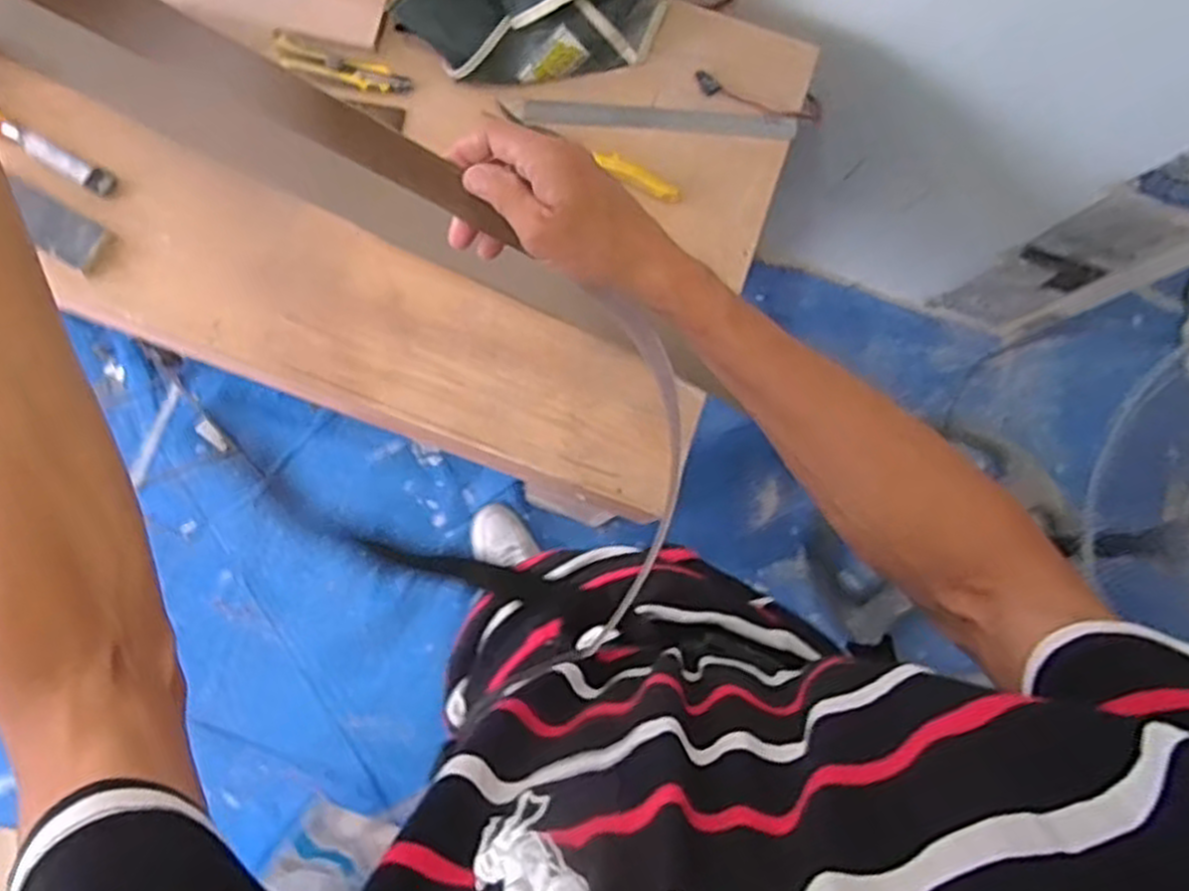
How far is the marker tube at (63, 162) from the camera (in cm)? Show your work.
Endpoints: (0, 123), (116, 190)
True span ≈ 15.5 cm
Span in the image = √((116 − 0)² + (190 − 123)²) = 134 px
Focal length ≈ 790 px
Distance = focal length × true span / span in the image = 790 × 15.5 / 134 = 91.4 cm
